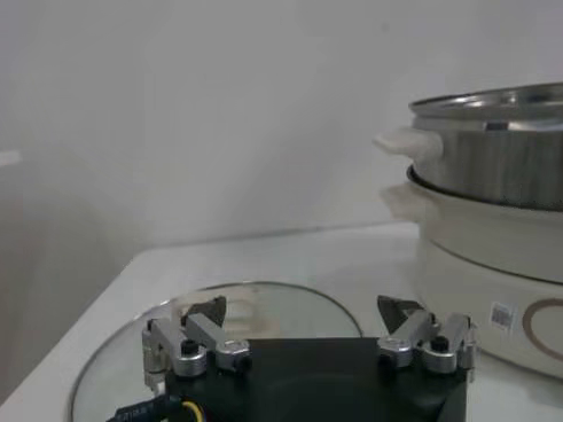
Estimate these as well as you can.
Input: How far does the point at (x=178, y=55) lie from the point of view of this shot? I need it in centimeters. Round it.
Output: The distance from the camera to the point at (x=178, y=55) is 60 centimeters.
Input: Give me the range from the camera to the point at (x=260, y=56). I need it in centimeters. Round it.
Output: The camera is separated from the point at (x=260, y=56) by 60 centimeters.
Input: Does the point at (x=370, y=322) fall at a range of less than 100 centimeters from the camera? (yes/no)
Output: yes
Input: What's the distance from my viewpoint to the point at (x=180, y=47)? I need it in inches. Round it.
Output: In camera coordinates, the point at (x=180, y=47) has a depth of 23 inches.
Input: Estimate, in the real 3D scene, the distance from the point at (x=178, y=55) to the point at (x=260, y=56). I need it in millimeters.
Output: The actual distance between the point at (x=178, y=55) and the point at (x=260, y=56) is close to 131 millimeters.
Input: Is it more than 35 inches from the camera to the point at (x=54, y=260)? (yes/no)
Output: no
